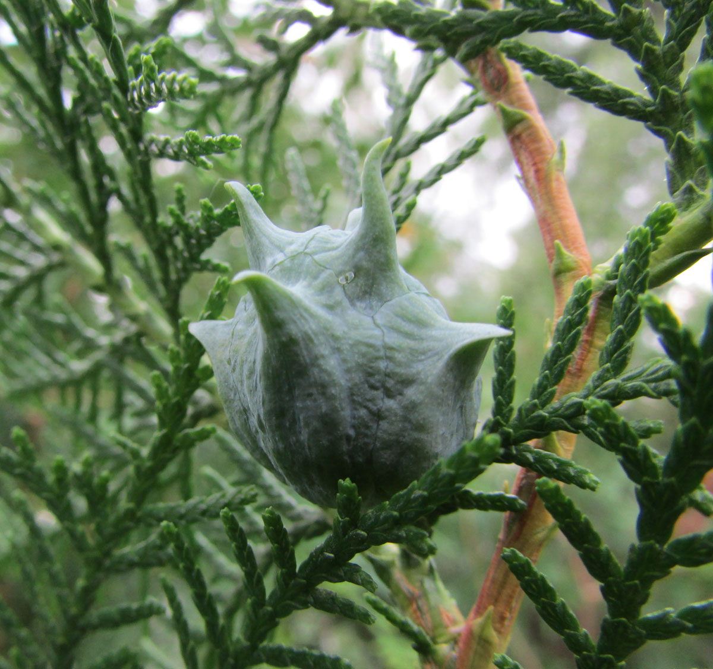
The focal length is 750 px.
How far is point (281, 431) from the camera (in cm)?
4.3
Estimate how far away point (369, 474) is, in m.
0.045
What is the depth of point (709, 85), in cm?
3.5
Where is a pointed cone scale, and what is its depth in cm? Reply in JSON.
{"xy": [374, 235], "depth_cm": 4.3}
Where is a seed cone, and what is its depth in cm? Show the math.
Pixel: (343, 354)
Endpoints: (235, 183), (395, 491)
Span in the image = sqrt((395 - 235)**2 + (491 - 183)**2) = 347 px
Real span ~ 2.0 cm
Distance = focal length * real span / span in the image = 750 * 2.0 / 347 = 4.3 cm
